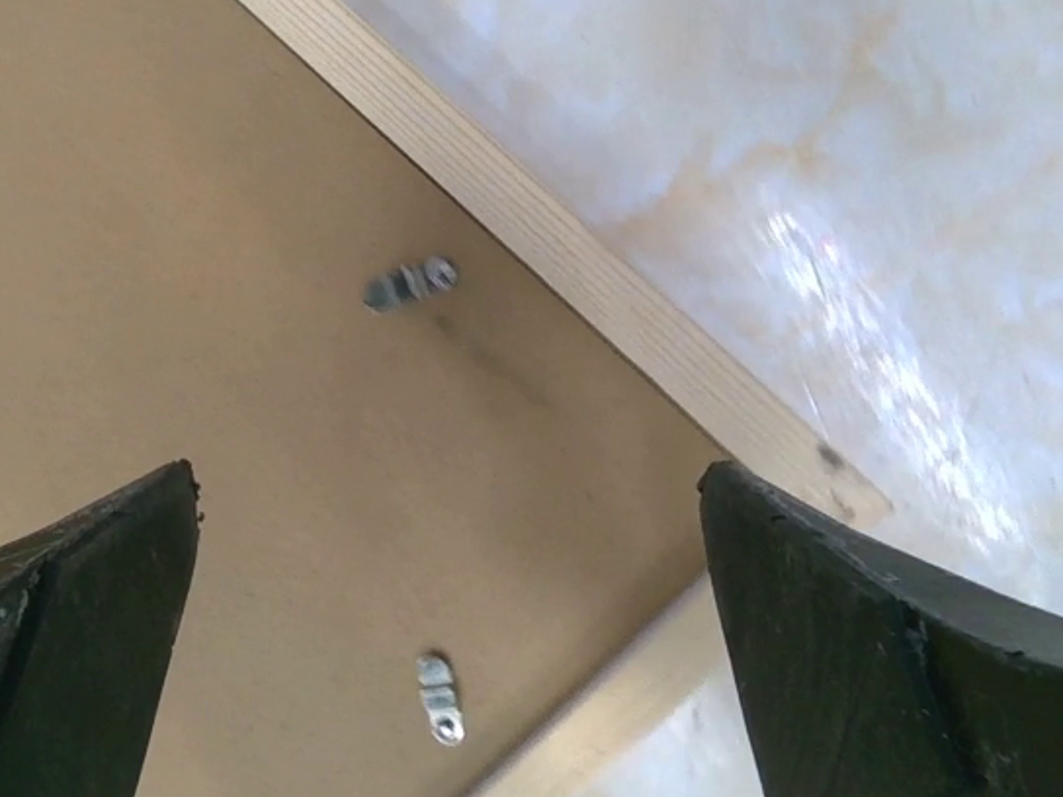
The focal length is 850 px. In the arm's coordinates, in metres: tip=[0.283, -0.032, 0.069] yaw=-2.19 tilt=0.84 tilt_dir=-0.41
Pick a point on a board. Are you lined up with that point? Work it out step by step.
Board: at (32, 184)
Going straight down, the gripper lands at: (507, 436)
Error right in the image ≈ -0.129 m
Error up in the image ≈ 0.064 m
Image right, in the arm's axes = (cos(yaw), sin(yaw)) = (cos(-2.19), sin(-2.19)) = (-0.580, -0.814)
Image up, in the arm's axes = (-sin(yaw), cos(yaw)) = (0.814, -0.580)
Move = error right × image right + error up × image up = -0.129 × (-0.580, -0.814) + 0.064 × (0.814, -0.580) = (0.127, 0.068) m
Goal = tip + move = (0.283, -0.032) + (0.127, 0.068) = (0.410, 0.036) m
Distance to move = √(0.127² + 0.068²) = 0.144 m
Lined up (within 0.02 m)? 0.144 ≥ 0.02, so no
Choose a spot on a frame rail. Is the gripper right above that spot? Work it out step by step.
Frame rail: at (522, 211)
Going straight down, the gripper lands at: (507, 436)
Error right in the image ≈ 0.004 m
Error up in the image ≈ 0.053 m
Image right, in the arm's axes = (cos(yaw), sin(yaw)) = (cos(-2.19), sin(-2.19)) = (-0.580, -0.814)
Image up, in the arm's axes = (-sin(yaw), cos(yaw)) = (0.814, -0.580)
Move = error right × image right + error up × image up = 0.004 × (-0.580, -0.814) + 0.053 × (0.814, -0.580) = (0.041, -0.034) m
Goal = tip + move = (0.283, -0.032) + (0.041, -0.034) = (0.324, -0.066) m
Distance to move = √(0.041² + (-0.034)²) = 0.053 m
Lined up (within 0.02 m)? 0.053 ≥ 0.02, so no
